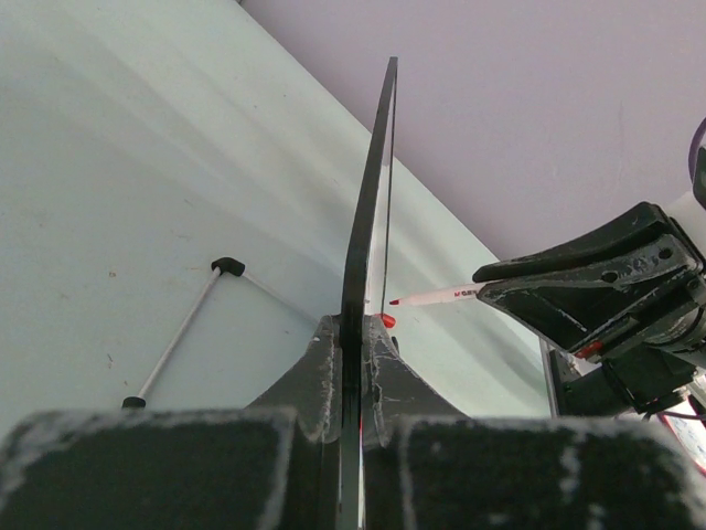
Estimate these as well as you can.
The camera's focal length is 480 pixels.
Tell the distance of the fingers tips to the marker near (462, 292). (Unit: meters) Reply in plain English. Around 0.19 m to the marker near (462, 292).
